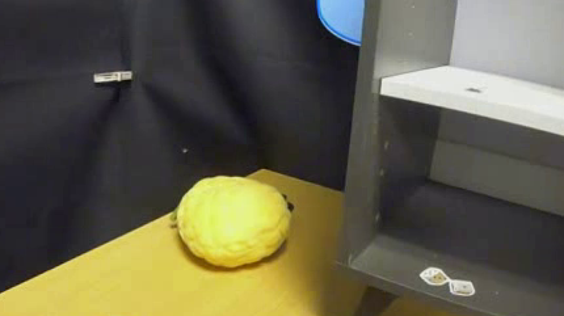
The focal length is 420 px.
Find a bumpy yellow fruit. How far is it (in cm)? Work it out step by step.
Location: (235, 213)
Endpoints: (175, 222), (289, 222)
Apparent size = 289 - 175 = 114 px
Actual size ~ 18.3 cm
Depth = focal length * actual size / apparent size = 420 * 18.3 / 114 = 67.4 cm
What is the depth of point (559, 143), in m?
0.543
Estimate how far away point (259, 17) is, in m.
0.869
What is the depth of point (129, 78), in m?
0.992
